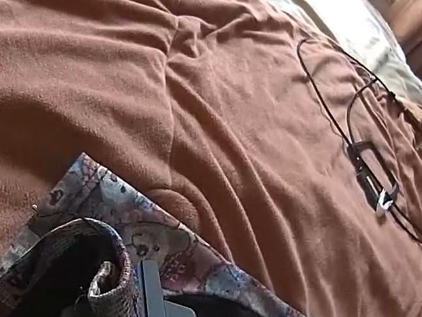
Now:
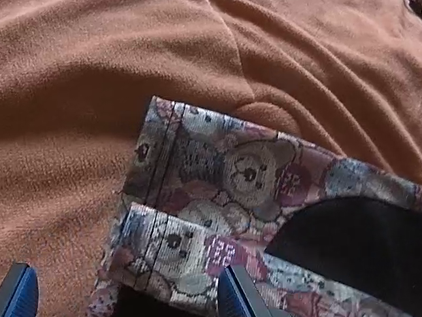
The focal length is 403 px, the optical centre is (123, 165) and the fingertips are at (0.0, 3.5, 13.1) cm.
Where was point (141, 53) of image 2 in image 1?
[87, 109]
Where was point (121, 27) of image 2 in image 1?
[79, 79]
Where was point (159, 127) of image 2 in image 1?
[78, 181]
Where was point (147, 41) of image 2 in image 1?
[96, 100]
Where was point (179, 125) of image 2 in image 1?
[96, 186]
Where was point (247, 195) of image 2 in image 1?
[134, 266]
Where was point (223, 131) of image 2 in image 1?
[132, 204]
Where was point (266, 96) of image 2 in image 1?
[182, 188]
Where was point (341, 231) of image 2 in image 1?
out of view
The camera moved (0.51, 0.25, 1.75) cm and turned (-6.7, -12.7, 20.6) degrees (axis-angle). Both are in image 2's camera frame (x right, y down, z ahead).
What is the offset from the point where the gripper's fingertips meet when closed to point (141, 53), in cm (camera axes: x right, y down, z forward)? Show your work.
Match in image 1: (87, 109)
Lens distortion: small
Corrected for the turn = (87, 109) rotated by (6.7, 12.7, -20.6) degrees = (149, 61)
Shift in x = 149 - 141 = 8 px, too small to triangulate
Estimated depth ~ 24.2 cm
Right of the camera ~ 1.1 cm
Down from the camera ~ -6.9 cm
Offset = (right, down, depth) - fingertips = (1.1, -6.9, 24.2) - (0.0, 3.5, 13.1) = (1.1, -10.4, 11.1) cm
Between the fingers? no
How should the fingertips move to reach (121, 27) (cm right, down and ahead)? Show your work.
Match in image 1: (79, 79)
Lens distortion: small
Corrected for the turn = (79, 79) rotated by (6.7, 12.7, -20.6) degrees = (130, 36)
Shift in x = 130 - 121 = 9 px, too small to triangulate
Estimated depth ~ 25.8 cm
Right of the camera ~ -0.1 cm
Down from the camera ~ -9.2 cm
Offset = (right, down, depth) - fingertips = (-0.1, -9.2, 25.8) - (0.0, 3.5, 13.1) = (-0.1, -12.7, 12.7) cm
Between the fingers? no
